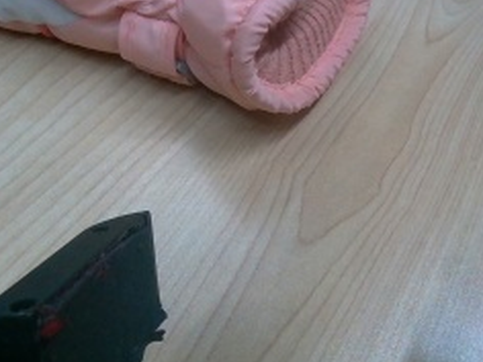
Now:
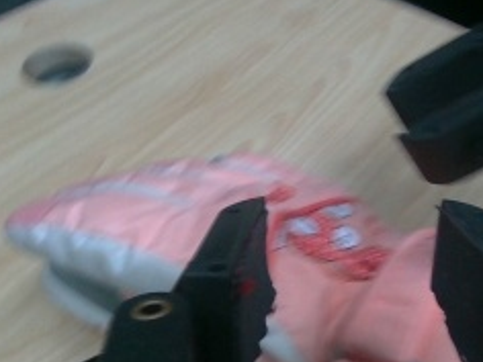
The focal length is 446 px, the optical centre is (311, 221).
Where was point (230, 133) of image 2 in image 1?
out of view
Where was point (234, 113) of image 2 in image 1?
out of view
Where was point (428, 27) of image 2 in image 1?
out of view
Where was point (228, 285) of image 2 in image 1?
on the gripper
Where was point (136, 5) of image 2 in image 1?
out of view
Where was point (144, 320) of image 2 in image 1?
on the gripper
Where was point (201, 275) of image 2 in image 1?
on the gripper
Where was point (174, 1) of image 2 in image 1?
out of view
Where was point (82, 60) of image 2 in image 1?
out of view
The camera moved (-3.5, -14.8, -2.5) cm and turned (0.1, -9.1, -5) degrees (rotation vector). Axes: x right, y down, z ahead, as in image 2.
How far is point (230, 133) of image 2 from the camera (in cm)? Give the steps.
Match in image 1: out of view, so can't triangulate
Depth by eye ≈ 29.9 cm
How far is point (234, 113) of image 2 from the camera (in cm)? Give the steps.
Match in image 1: out of view, so can't triangulate
Depth by eye ≈ 31.0 cm
